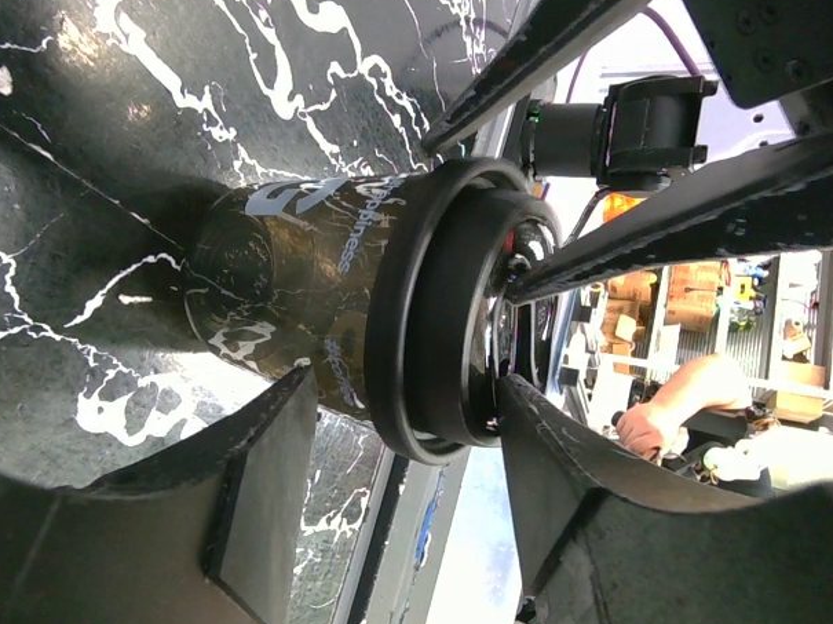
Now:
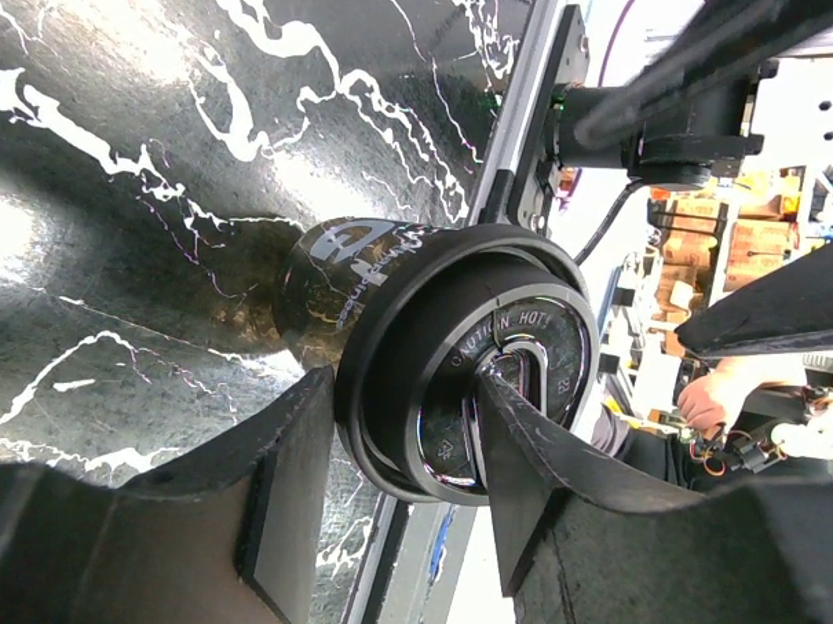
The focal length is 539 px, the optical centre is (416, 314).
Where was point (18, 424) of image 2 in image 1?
[87, 328]
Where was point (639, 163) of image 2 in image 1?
[607, 172]
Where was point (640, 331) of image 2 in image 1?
[596, 348]
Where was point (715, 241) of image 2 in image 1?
[655, 278]
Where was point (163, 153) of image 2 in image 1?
[221, 97]
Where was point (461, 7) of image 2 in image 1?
[457, 16]
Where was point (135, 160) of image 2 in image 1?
[199, 98]
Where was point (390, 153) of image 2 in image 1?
[397, 136]
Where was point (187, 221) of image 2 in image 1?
[236, 163]
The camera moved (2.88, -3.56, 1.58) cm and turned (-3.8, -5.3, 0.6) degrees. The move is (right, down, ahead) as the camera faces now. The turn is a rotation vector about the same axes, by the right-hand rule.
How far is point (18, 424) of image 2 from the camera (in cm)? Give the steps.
In image 1: (87, 328)
Lens distortion: small
With the camera's turn undone = (87, 328) rotated by (3.8, 5.3, -0.6) degrees = (152, 295)
Disparity in x = 152 - 18 = 134 px
Pixels from centre = 152 - 416 = -264 px
Depth = (focal length · move right - pixels from centre · move ahead) / disparity = (539 · 2.88 - (-264) · 1.58) / 134 = (1552.32 - (-417.12)) / 134 = 1969.44 / 134 = 14.7 cm
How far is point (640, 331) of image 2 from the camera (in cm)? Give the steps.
In image 1: (596, 348)
Lens distortion: small
With the camera's turn undone = (596, 348) rotated by (3.8, 5.3, -0.6) degrees = (653, 311)
Disparity in y = 311 - 331 = -20 px
Pixels from centre = 311 - 314 = -3 px
Depth = (focal length · move down - pixels from centre · move ahead) / disparity = (539 · (-3.56) - (-3) · 1.58) / (-20) = (-1918.84 - (-4.74)) / (-20) = -1914.1 / (-20) = 95.7 cm
